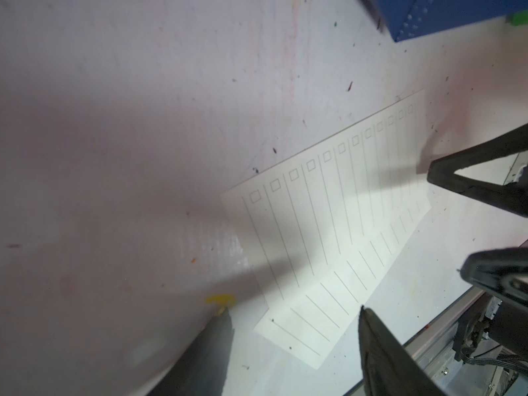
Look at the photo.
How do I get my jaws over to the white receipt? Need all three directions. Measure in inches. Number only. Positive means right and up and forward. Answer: 0.7, 1.1, 1.4
